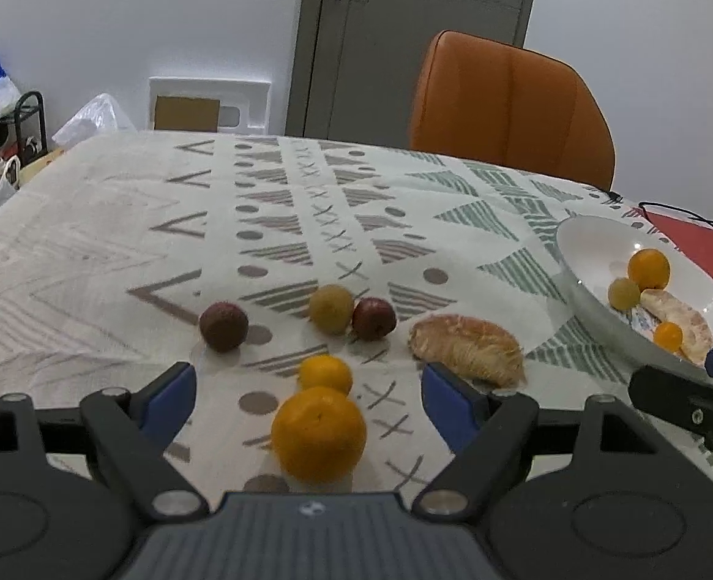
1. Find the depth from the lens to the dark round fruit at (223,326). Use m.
The dark round fruit at (223,326) sits about 0.223m away.
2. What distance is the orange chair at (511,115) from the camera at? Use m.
That's 0.811m.
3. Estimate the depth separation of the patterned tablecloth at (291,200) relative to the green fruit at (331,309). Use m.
It's 0.127m deeper.
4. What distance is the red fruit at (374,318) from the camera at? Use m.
Its depth is about 0.252m.
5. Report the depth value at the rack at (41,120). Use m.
Estimated at 1.390m.
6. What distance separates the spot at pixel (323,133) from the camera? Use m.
Roughly 1.691m from the viewpoint.
